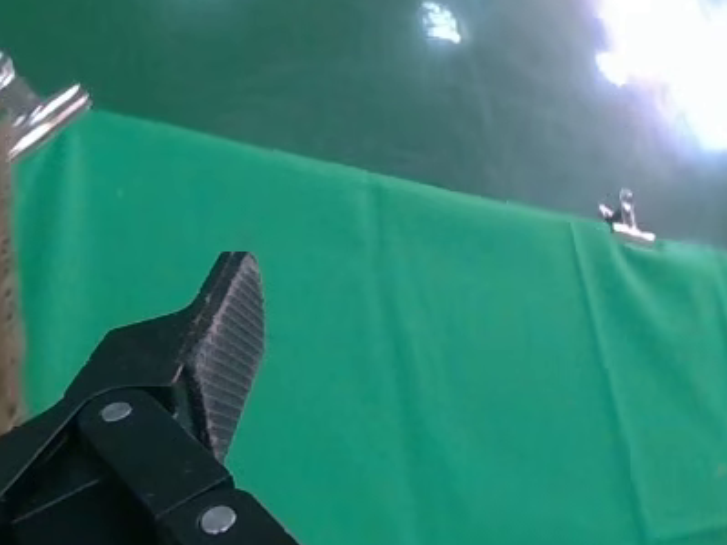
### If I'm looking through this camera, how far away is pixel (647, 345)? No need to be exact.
0.73 m.

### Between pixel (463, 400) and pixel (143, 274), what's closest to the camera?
Pixel (143, 274).

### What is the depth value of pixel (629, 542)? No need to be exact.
0.64 m.

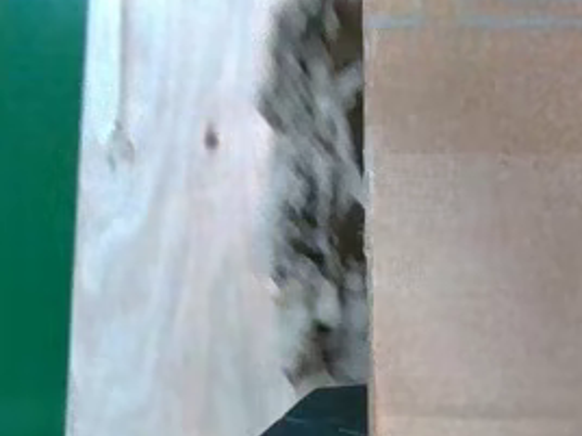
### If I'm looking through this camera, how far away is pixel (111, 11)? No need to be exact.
0.45 m.

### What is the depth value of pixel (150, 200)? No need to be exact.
0.44 m.

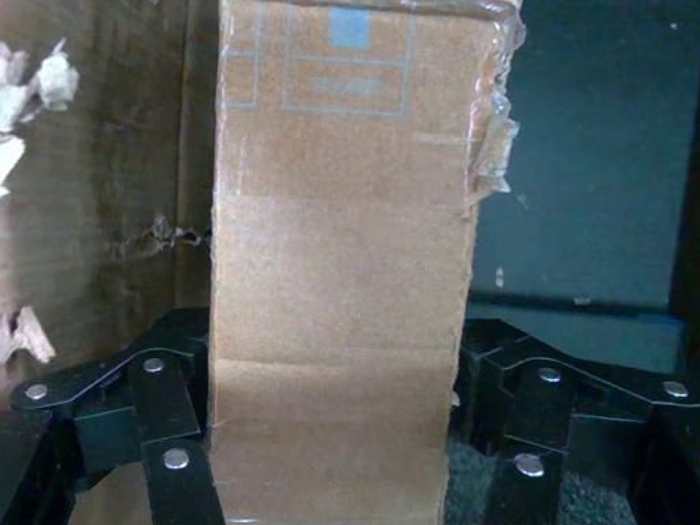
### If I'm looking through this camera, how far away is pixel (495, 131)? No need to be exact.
0.12 m.

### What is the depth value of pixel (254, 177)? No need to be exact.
0.12 m.

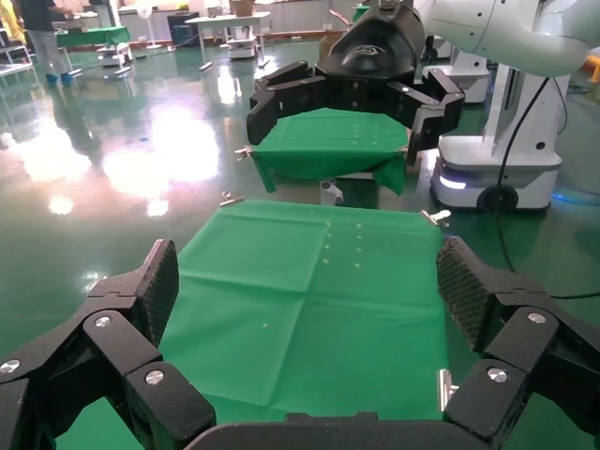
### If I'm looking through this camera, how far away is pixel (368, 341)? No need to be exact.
0.71 m.

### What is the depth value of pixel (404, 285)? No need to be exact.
0.84 m.

